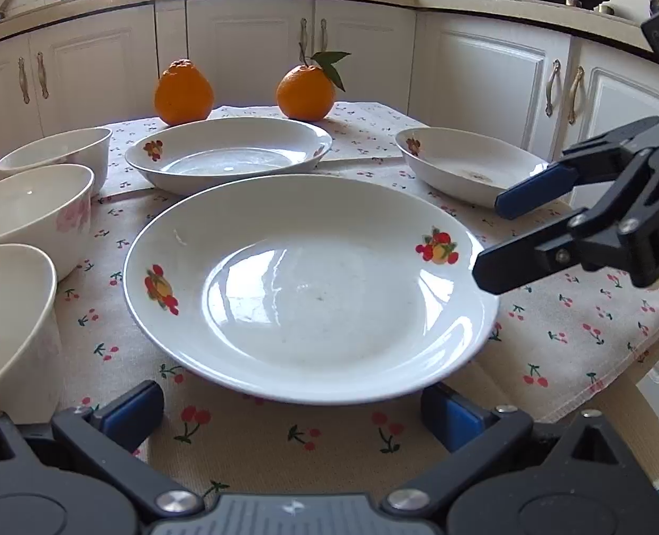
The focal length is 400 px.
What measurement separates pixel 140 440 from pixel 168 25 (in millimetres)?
1144

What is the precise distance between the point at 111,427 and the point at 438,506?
0.087 m

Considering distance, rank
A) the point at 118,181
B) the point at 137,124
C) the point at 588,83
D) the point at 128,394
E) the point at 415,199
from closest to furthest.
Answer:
1. the point at 128,394
2. the point at 415,199
3. the point at 118,181
4. the point at 137,124
5. the point at 588,83

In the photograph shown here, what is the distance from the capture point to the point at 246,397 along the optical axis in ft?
0.500

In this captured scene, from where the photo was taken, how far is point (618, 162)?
168 millimetres

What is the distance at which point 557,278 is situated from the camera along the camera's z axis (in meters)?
0.247

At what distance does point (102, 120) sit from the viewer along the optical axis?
958 mm

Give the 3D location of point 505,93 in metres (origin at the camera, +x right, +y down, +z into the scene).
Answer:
(0.485, -0.473, 0.920)

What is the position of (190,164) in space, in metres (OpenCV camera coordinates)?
(-0.132, -0.102, 0.356)

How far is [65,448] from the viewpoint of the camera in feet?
0.239

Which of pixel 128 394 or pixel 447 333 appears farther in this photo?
pixel 447 333

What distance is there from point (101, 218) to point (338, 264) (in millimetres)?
192

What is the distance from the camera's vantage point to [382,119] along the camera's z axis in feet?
1.892

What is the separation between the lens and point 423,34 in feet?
3.775

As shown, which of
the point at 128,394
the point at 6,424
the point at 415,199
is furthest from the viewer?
the point at 415,199

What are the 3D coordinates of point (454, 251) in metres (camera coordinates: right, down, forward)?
(0.070, -0.009, 0.213)

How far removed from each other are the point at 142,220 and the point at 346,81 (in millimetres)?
1123

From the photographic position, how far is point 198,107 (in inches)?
18.50

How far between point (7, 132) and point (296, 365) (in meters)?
1.217

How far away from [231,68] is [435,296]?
109.2cm

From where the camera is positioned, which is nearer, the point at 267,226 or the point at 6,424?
the point at 6,424

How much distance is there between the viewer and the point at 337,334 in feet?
0.592

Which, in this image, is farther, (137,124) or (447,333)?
(137,124)
